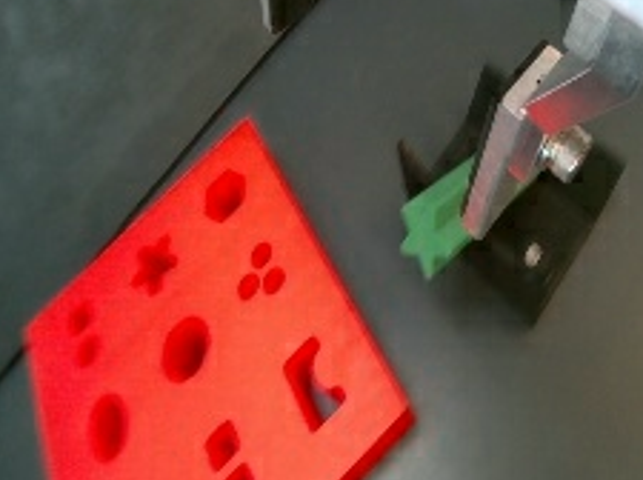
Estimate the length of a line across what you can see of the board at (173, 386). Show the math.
Physical size ≈ 23.9 cm
Edge pixels: (46, 459), (344, 290)
Size in pixels = √((344 − 46)² + (459 − 290)²) = 343 px
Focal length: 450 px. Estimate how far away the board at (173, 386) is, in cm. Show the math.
Distance from the camera = focal length × physical size / size in pixels = 450 × 23.9 / 343 = 31.4 cm
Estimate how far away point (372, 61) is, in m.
0.448
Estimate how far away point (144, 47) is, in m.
0.436
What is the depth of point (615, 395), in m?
0.296
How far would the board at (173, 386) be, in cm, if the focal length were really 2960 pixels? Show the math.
Distance from the camera = focal length × physical size / size in pixels = 2960 × 23.9 / 343 = 206.3 cm
